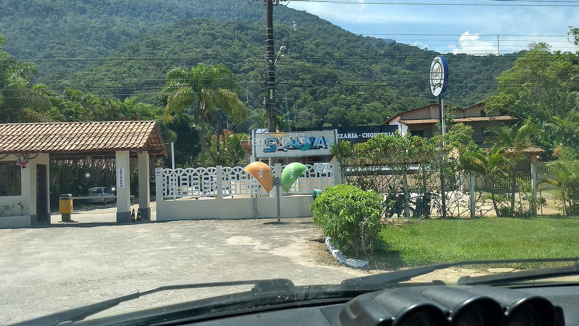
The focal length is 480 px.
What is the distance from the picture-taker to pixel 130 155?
20.0 metres

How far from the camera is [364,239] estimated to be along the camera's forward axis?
9.09m

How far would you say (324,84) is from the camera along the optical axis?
135 feet

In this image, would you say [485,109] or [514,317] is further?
[485,109]

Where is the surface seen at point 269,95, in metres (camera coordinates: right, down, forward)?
(-0.79, -2.67, 18.97)

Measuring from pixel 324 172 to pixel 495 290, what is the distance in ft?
48.7

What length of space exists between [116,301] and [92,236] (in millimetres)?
11977

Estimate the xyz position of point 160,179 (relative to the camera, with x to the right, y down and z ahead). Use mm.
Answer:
(-4526, 597, 16922)

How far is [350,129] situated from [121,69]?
2232cm

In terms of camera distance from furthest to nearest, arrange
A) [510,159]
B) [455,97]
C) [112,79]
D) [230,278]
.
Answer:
[455,97] → [112,79] → [510,159] → [230,278]

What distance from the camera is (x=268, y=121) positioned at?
19.7 metres

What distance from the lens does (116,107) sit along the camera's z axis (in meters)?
38.8

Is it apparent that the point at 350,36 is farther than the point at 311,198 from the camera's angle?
Yes

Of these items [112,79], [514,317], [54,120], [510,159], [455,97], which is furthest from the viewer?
[455,97]

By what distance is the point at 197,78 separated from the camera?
2980 cm

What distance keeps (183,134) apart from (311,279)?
39787 millimetres

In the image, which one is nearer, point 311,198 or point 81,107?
point 311,198

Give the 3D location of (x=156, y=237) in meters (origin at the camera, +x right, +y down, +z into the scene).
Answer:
(-3.54, 1.97, 12.81)

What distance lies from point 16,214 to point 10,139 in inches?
109

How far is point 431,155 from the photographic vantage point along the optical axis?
14766 millimetres

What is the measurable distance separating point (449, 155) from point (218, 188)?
790 cm

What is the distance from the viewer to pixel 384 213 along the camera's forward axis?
46.9 ft

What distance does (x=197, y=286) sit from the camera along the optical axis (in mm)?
2930
